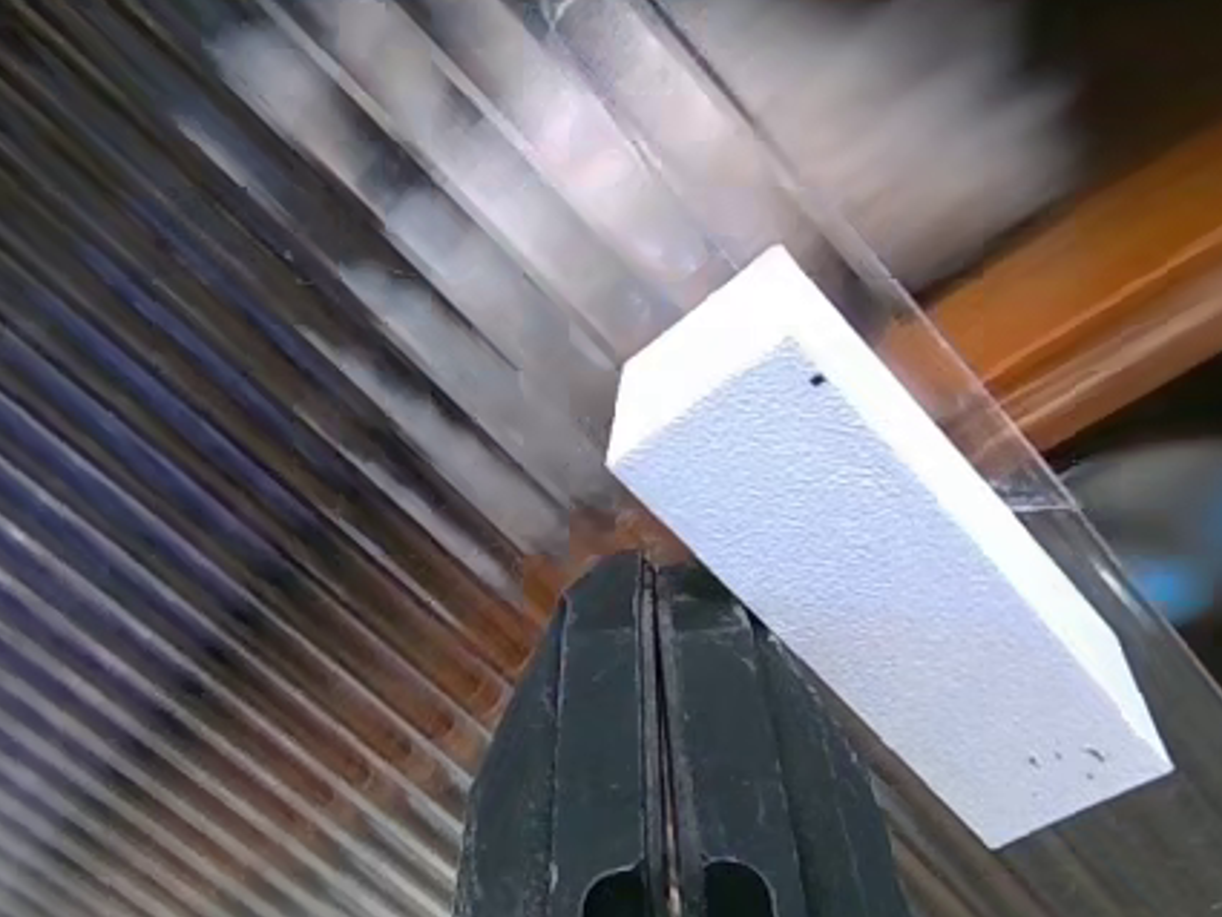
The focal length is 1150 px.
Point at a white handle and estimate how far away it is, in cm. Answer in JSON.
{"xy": [889, 547], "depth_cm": 9.8}
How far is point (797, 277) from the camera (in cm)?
10.7
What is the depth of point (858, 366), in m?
0.100
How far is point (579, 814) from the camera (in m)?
0.076
